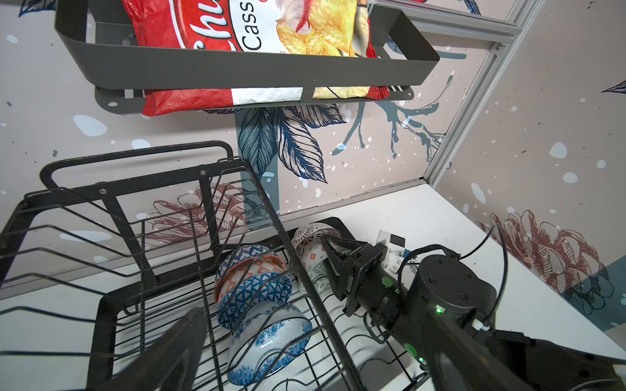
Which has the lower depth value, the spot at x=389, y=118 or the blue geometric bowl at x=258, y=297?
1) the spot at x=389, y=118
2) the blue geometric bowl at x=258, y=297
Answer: 2)
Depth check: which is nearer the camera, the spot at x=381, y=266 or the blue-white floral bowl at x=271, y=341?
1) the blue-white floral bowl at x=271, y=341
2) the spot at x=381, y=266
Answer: 1)
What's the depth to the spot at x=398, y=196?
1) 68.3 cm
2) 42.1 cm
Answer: 1)
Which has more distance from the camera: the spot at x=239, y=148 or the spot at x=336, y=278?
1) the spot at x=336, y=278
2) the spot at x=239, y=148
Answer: 2)
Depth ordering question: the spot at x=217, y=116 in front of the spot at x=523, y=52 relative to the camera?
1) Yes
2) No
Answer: 1)
